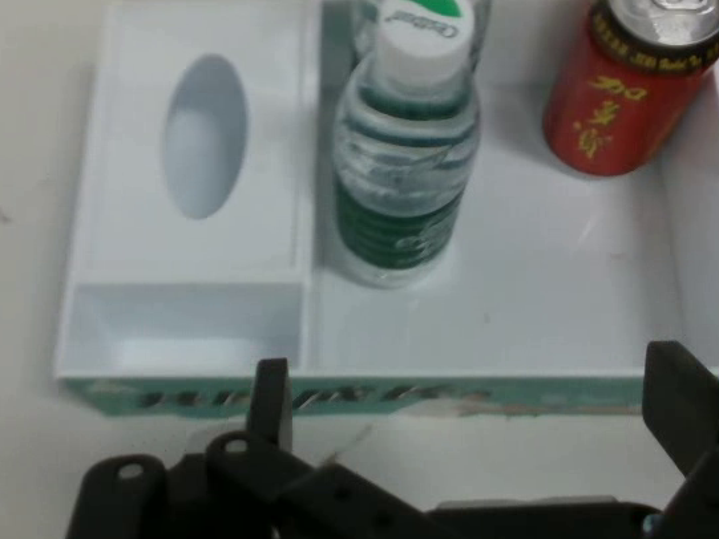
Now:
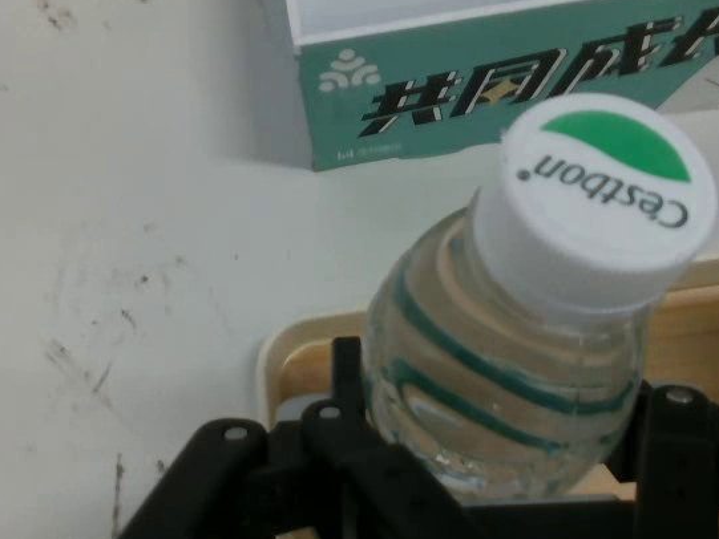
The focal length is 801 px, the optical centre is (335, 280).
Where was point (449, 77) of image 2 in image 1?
[200, 393]
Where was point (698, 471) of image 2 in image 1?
on the gripper
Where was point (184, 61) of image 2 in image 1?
[21, 289]
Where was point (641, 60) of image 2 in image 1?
[360, 397]
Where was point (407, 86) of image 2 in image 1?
[164, 394]
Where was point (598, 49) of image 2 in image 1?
[320, 392]
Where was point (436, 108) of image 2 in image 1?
[195, 401]
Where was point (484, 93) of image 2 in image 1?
[234, 400]
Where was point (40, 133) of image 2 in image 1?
out of view
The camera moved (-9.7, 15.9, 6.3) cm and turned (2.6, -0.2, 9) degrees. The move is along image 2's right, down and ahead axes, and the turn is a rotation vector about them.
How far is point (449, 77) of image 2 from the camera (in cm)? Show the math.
Match in image 1: (200, 393)
Lens distortion: small
Corrected for the turn = (200, 393) rotated by (-2.6, 0.2, -9) degrees = (224, 450)
Disparity in y = 450 − 77 = 373 px
Pixels from centre = 450 − 280 = 170 px
Depth = (focal length × move down − pixels from centre × move ahead) ÷ disparity = (801 × 15.9 − 170 × 6.3) ÷ 373 = (12735.9 − 1071) ÷ 373 = 11664.9 ÷ 373 = 31.3 cm
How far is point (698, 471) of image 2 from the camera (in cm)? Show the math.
Match in image 1: it moves with the camera, so can't triangulate
Depth by eye ≈ 11.6 cm
